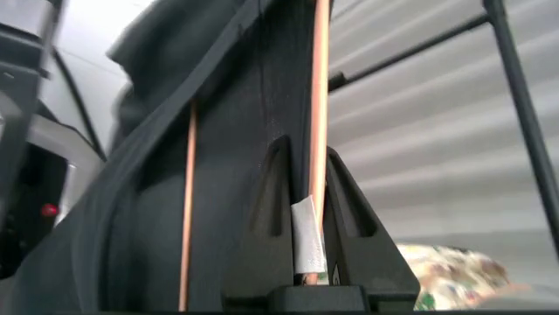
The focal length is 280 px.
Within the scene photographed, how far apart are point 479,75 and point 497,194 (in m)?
0.475

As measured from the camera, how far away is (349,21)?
168.7 cm

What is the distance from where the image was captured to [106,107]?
3.382 feet

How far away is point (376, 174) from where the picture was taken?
1328mm

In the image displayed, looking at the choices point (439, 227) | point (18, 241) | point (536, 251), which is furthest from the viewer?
point (439, 227)

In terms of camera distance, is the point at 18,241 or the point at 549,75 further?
the point at 549,75

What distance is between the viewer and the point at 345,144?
153.9cm

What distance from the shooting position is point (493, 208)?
37.86 inches

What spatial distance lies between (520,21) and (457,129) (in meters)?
0.439

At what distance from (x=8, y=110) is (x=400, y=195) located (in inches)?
49.19

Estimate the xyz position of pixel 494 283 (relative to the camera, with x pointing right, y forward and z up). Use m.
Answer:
(0.394, 0.504, -0.232)

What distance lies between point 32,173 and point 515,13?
165.2 centimetres

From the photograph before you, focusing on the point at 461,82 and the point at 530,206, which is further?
the point at 461,82

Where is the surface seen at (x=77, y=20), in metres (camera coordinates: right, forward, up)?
(-0.747, 1.027, 0.504)

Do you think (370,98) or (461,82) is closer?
(461,82)

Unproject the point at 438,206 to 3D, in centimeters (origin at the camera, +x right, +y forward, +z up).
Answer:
(62.8, 109.3, -19.6)

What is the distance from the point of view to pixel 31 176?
691 millimetres

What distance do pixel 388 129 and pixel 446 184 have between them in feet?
1.283

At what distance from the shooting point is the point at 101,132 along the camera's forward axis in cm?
100.3

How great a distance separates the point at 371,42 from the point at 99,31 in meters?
1.296

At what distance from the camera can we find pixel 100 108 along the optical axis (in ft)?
3.334

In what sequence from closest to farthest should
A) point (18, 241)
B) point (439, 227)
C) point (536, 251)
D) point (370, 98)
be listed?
1. point (18, 241)
2. point (536, 251)
3. point (439, 227)
4. point (370, 98)

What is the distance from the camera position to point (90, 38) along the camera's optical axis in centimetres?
104.3
